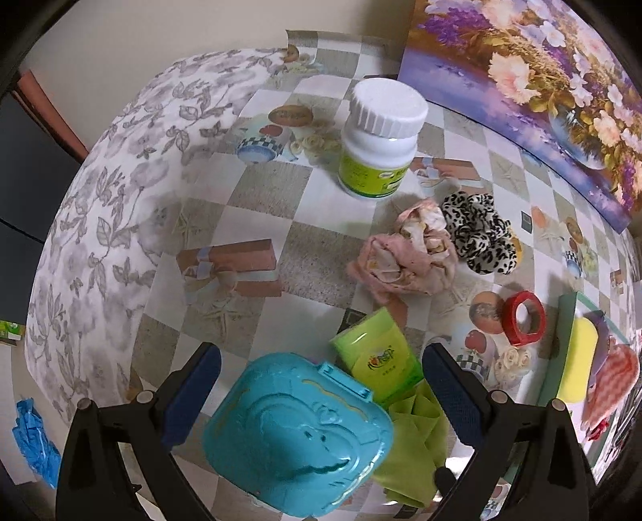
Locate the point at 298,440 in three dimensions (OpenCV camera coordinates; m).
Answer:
(-0.009, 0.072, 0.090)

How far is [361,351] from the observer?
16.1 centimetres

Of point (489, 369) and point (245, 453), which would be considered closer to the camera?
point (245, 453)

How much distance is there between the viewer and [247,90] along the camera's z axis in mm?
259

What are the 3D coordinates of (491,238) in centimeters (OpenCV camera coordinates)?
(14.3, -3.1, 16.7)

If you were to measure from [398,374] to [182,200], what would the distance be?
252 millimetres

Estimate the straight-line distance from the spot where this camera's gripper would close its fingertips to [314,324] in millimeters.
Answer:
58

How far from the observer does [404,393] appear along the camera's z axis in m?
0.16

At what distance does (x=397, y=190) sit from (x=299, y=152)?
10.5cm

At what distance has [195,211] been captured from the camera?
0.21 metres

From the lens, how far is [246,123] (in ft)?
0.79

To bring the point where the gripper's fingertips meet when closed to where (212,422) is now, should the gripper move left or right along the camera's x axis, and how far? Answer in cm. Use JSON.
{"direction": "left", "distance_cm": 5.3}

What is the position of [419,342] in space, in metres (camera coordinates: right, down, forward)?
(0.081, 0.055, 0.185)

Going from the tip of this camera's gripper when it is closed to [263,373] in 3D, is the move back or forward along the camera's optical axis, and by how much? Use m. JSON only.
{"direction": "back", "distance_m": 0.030}

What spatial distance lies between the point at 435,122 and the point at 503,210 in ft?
0.46

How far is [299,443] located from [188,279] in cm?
16.8

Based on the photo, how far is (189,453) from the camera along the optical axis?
158 mm

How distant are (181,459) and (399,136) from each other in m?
0.32

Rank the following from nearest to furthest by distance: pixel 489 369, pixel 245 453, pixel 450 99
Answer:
1. pixel 245 453
2. pixel 489 369
3. pixel 450 99

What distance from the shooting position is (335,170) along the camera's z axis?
0.22 meters

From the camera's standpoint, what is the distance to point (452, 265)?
0.18 meters

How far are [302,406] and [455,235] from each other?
185 millimetres

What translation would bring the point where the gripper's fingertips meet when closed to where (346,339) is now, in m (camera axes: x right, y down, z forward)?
(0.019, 0.009, 0.033)

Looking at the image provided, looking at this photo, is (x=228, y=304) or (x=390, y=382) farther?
(x=228, y=304)

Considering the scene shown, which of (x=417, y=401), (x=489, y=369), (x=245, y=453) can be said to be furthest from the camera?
(x=489, y=369)

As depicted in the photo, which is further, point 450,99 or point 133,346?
point 450,99

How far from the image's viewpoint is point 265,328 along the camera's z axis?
7.40 inches
